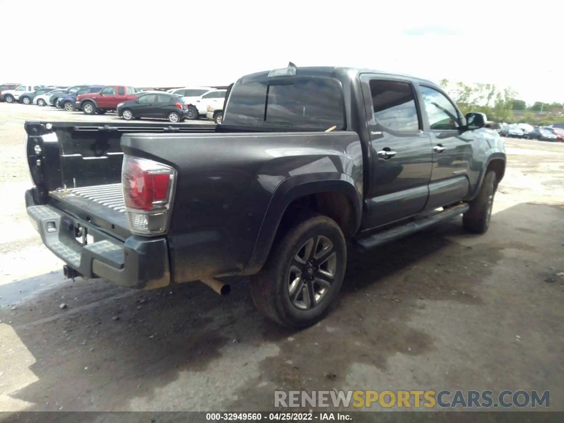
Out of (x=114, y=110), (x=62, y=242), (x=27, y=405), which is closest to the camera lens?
(x=27, y=405)

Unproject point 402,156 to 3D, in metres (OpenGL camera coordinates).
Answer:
(1.10, 0.50, -3.80)

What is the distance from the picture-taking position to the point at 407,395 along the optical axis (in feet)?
8.42

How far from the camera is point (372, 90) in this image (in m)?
3.62

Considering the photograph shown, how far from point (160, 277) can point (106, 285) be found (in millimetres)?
1956

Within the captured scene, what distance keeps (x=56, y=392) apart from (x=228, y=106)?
310 cm

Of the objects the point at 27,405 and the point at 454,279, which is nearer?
the point at 27,405

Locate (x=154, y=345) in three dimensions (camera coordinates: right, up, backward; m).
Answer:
(-0.93, -0.98, -3.05)

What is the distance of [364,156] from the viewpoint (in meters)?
3.44

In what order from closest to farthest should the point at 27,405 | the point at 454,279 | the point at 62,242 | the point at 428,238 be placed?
the point at 27,405 → the point at 62,242 → the point at 454,279 → the point at 428,238

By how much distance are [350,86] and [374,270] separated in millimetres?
1998

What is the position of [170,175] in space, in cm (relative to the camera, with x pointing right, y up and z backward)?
(-60, 20, -226)

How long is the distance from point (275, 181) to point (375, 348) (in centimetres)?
143

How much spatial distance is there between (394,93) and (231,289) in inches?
95.4

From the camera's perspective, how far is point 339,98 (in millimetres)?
3482

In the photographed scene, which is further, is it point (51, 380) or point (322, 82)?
point (322, 82)

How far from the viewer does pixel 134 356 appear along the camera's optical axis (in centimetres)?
291

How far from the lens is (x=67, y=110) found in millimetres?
27266

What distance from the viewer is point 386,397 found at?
2.55m

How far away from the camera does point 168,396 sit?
2.51m

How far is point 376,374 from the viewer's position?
2.74m

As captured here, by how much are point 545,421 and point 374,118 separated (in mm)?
2422
